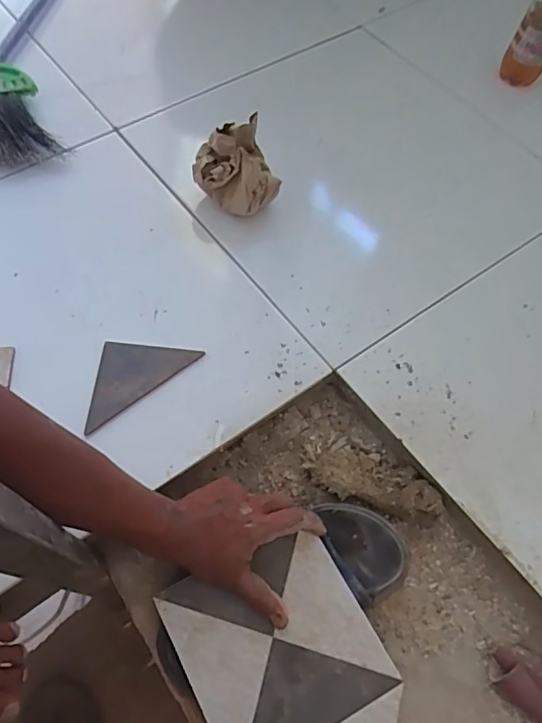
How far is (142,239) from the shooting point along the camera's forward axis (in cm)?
69.4

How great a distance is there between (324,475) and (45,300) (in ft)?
1.302

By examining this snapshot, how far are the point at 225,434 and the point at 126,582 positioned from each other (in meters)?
0.188

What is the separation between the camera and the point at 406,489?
58.7 centimetres

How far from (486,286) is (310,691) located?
52.7cm

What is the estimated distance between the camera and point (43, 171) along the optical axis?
0.735 meters

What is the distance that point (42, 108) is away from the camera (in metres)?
0.780

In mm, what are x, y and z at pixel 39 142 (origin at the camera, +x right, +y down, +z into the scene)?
(-331, -309, 735)

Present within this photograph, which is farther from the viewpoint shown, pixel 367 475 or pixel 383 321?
pixel 383 321

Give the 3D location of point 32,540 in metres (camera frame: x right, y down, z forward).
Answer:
(-0.140, 0.106, 0.291)

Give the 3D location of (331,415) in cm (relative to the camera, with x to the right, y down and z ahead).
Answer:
(7.2, 6.8, 64.8)

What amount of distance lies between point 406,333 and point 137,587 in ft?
1.412

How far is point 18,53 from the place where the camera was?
89.6cm

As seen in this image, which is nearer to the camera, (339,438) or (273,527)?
(273,527)

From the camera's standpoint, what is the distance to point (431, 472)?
1.913 feet

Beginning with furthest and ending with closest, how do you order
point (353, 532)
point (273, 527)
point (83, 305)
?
1. point (83, 305)
2. point (353, 532)
3. point (273, 527)

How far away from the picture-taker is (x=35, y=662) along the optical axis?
0.652 metres

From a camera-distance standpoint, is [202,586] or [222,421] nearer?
[202,586]

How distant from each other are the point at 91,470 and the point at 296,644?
262 millimetres

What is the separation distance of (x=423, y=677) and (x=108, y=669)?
1.304 feet

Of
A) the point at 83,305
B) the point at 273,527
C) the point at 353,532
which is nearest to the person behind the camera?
the point at 273,527

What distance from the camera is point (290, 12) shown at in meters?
1.206

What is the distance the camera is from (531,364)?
26.24 inches
